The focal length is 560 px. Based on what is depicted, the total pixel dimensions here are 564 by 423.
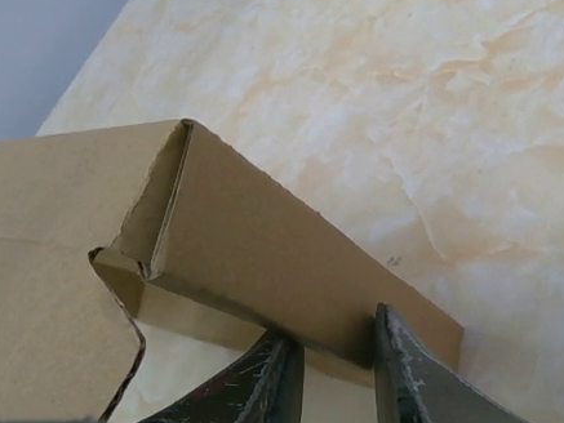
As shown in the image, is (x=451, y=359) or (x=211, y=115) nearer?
(x=451, y=359)

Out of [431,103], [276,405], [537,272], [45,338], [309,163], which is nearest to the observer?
[276,405]

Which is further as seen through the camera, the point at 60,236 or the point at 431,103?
the point at 431,103

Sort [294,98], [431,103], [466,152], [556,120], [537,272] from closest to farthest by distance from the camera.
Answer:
1. [537,272]
2. [556,120]
3. [466,152]
4. [431,103]
5. [294,98]

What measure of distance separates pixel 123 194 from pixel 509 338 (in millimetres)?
135

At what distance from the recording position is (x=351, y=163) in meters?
0.27

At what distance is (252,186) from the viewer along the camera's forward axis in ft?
0.38

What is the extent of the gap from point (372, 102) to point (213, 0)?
26.6cm

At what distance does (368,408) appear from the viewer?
0.20 metres

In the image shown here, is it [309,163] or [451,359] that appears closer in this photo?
[451,359]

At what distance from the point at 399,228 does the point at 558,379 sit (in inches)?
3.63

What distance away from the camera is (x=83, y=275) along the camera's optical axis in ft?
0.34

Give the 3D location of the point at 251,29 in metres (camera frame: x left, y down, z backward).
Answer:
(0.021, -0.133, -0.420)

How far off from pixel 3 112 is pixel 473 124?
1.982 ft

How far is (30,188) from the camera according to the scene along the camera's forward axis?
0.429 ft

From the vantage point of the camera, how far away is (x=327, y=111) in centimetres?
30.9

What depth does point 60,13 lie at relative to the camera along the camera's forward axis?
67.8 cm

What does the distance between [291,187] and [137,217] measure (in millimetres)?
201

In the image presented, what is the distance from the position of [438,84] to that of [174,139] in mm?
184

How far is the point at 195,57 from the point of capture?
465mm

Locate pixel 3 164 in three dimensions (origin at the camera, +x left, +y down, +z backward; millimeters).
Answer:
(67, -11, -146)

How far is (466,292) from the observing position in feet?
0.64

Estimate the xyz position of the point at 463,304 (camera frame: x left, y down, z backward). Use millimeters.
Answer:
(-66, 34, -195)
